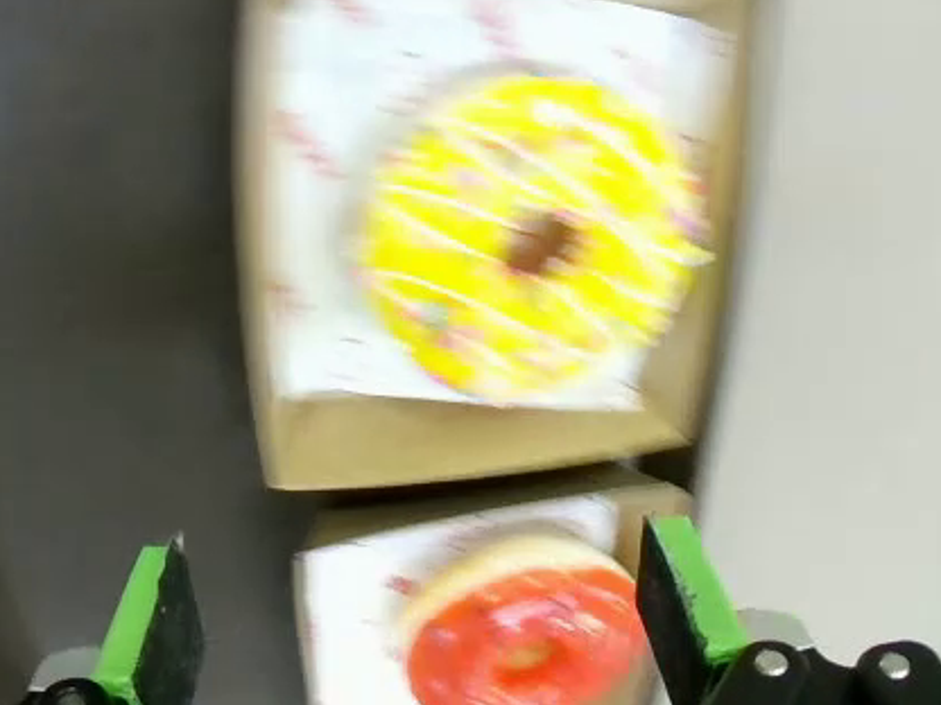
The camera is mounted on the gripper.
Q1. how wide is the yellow donut at 530,251, more than 20 centimetres? (Y/N)
A1. N.

Q2. Give the depth of the yellow donut at 530,251 relative to the camera. In cm, please. No need to be exact.
A2. 23 centimetres.

Q3. What's the camera's distance to the cardboard box at 324,444? In cm, please. No need to be exact.
A3. 25 centimetres.

